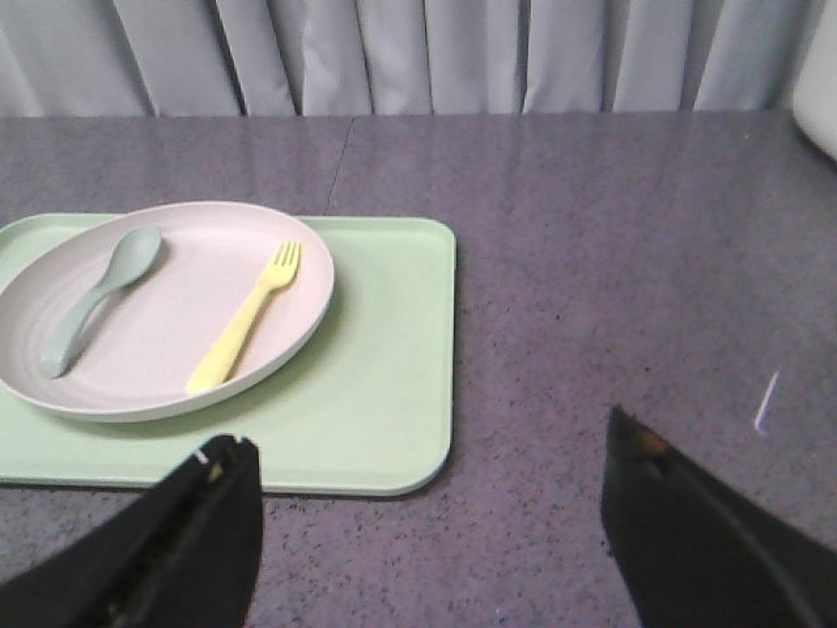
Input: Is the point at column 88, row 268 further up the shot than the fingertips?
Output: Yes.
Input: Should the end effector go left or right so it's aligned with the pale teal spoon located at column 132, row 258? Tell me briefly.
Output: Going by the photo, left.
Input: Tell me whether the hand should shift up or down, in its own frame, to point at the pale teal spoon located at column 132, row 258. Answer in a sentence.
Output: The gripper should go down.
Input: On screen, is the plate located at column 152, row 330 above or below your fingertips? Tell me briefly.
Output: In the photo, the plate located at column 152, row 330 is above the fingertips.
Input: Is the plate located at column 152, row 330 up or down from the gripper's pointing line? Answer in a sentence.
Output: It's down.
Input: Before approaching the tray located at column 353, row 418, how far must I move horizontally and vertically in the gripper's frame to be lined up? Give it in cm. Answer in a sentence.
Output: Move 4.1 cm to the left and 12.9 cm down.
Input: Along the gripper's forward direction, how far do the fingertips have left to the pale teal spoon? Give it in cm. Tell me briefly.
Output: Looks like 37.5 cm.
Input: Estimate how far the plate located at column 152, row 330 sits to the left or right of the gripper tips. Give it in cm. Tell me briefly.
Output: About 18.6 cm to the left.
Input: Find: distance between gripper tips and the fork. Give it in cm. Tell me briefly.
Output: 38.3 cm from the fingertips.
